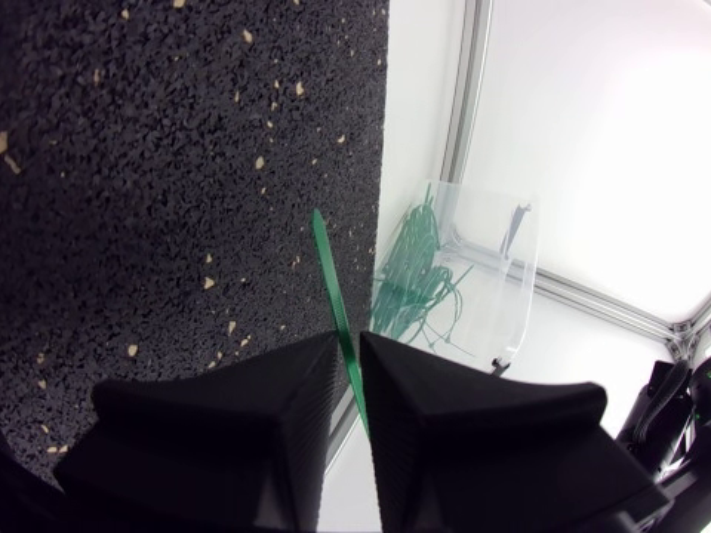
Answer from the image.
Who's closer to the camera, the spot at (120, 156) or the spot at (464, 151)? Answer in JSON.
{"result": "spot at (120, 156)"}
Which is farther out, the spot at (219, 95) or the spot at (95, 242)? Answer in JSON.
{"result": "spot at (219, 95)"}
Who's farther from the camera here, the spot at (464, 57) or the spot at (191, 293)? Answer in JSON.
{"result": "spot at (464, 57)"}
So how far away from us is the spot at (291, 74) in this picture? Give it in m. No need to be exact. Answer in JSON.
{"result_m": 0.11}
how far between the spot at (191, 293) and the spot at (95, 242)
Give it in m. No need to be exact. Answer in JSON.
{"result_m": 0.05}
